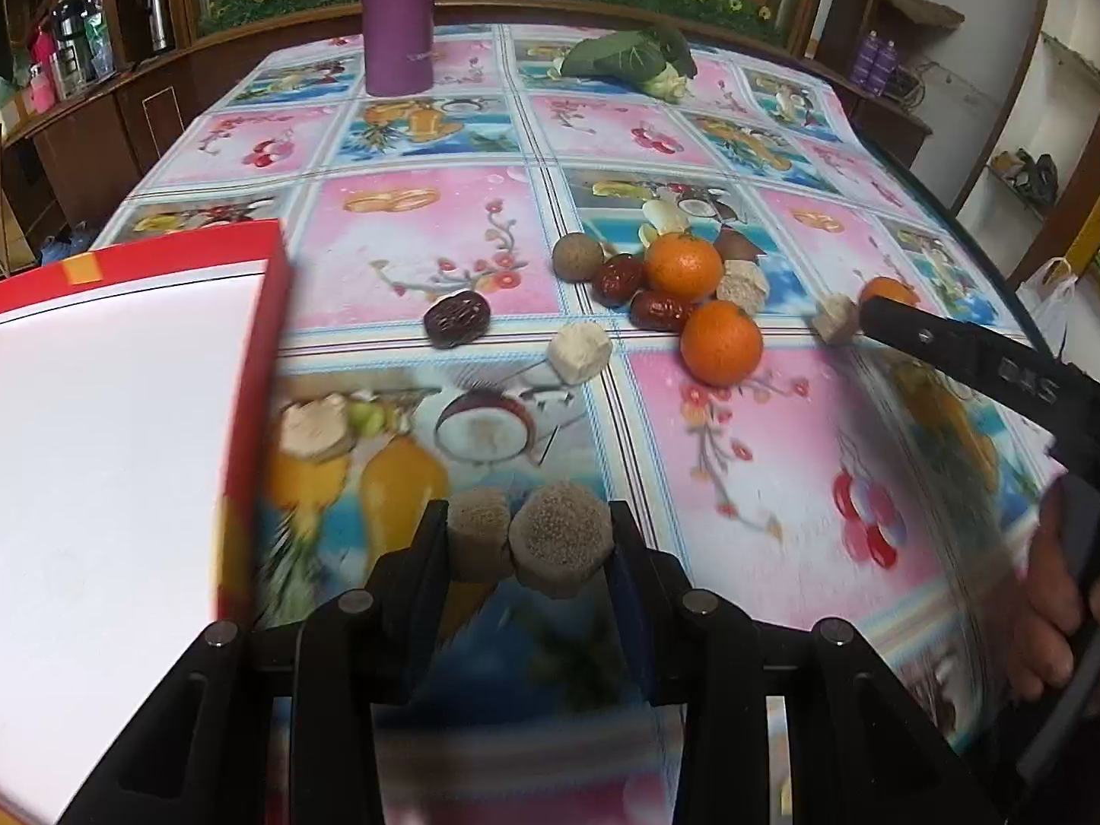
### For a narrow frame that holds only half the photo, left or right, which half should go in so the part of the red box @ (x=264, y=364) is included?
Left

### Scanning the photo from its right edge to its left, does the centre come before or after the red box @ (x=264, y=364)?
Before

